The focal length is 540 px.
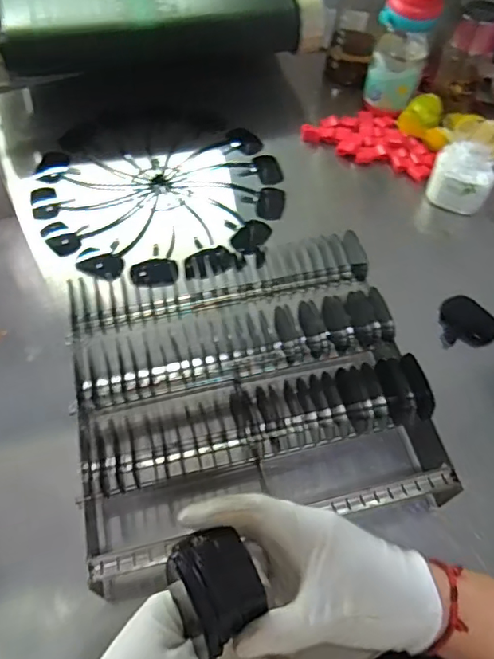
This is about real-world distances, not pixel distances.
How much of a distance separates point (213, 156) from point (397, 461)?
478 mm

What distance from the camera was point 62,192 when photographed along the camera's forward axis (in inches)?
27.82

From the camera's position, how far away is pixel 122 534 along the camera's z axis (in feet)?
1.772

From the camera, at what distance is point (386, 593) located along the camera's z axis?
1.052 feet

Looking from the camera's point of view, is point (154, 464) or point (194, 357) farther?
point (194, 357)

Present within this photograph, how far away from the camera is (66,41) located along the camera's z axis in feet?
2.256

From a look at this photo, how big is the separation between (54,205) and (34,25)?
22.9cm

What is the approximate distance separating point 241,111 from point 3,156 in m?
0.374

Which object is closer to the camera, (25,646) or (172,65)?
(25,646)

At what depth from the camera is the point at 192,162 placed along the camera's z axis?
751mm

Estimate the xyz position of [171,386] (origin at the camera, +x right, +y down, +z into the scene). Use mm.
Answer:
(-84, 62, 605)

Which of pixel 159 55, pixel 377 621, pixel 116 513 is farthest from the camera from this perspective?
pixel 159 55

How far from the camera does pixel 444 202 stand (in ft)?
2.305

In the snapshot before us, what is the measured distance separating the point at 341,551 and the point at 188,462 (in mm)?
261

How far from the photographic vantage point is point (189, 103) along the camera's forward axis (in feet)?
2.559

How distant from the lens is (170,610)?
1.099 ft

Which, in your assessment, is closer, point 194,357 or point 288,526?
point 288,526

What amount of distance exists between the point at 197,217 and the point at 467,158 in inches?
14.02

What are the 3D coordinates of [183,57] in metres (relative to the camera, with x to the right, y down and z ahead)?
(-0.090, -0.384, 0.742)

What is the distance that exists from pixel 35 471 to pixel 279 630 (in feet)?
1.334

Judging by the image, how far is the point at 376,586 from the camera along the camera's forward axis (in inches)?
12.66

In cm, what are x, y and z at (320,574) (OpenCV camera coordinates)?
(4.3, 14.2, 32.4)

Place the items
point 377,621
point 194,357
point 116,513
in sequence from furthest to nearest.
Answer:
point 194,357 > point 116,513 > point 377,621
